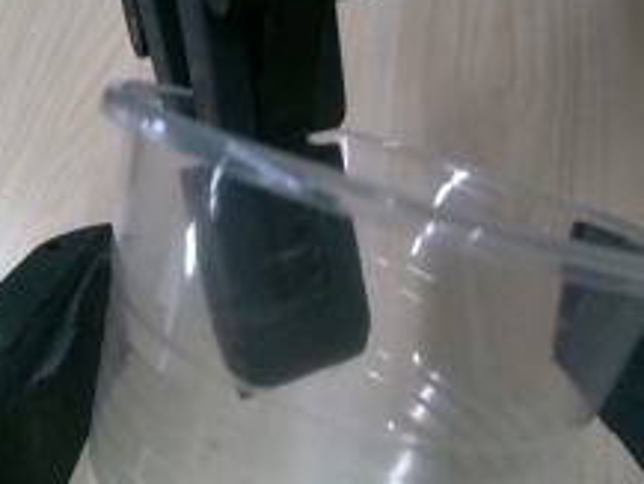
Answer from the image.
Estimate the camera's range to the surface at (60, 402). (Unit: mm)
75 millimetres
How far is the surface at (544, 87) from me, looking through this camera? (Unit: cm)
20.5 centimetres
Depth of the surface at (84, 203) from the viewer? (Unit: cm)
25.1 centimetres
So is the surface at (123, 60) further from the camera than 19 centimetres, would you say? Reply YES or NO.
YES
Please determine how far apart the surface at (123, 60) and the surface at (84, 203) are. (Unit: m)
0.083 metres
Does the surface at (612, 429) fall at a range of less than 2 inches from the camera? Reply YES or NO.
NO
